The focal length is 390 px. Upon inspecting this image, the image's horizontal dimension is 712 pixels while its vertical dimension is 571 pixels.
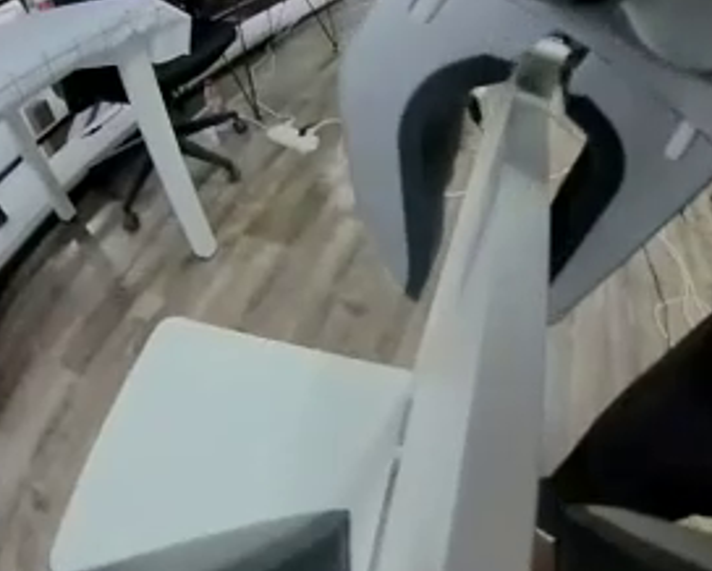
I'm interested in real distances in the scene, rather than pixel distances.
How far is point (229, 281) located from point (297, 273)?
7.90 inches

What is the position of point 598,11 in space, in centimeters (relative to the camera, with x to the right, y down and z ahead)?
(5.7, -7.2, 7.8)

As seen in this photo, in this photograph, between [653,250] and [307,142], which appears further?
[307,142]

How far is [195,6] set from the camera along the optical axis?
128.4 centimetres

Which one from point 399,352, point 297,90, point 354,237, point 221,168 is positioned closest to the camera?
point 399,352

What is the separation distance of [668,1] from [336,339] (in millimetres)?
993

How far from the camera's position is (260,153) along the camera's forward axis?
5.134ft

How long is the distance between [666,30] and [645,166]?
0.041m

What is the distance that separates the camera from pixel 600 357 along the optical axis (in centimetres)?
93.4

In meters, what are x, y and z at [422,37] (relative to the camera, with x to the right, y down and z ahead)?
(0.016, -0.071, 0.103)

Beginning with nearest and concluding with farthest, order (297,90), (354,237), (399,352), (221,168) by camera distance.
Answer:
(399,352) → (354,237) → (221,168) → (297,90)

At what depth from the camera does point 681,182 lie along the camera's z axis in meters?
0.091

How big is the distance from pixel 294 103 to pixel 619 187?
193.4 cm

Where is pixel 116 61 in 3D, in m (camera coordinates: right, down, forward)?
(-0.521, -0.470, 0.760)

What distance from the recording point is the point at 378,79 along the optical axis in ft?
0.371

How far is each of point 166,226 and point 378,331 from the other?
83.2cm

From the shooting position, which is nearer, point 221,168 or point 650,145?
point 650,145

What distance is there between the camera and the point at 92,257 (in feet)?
4.200

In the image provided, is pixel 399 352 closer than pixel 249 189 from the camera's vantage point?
Yes

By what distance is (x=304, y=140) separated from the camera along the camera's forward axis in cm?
158.5

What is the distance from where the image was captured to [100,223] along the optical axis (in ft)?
4.528

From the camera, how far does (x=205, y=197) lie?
141.6 centimetres

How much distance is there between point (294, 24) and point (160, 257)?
206.1cm
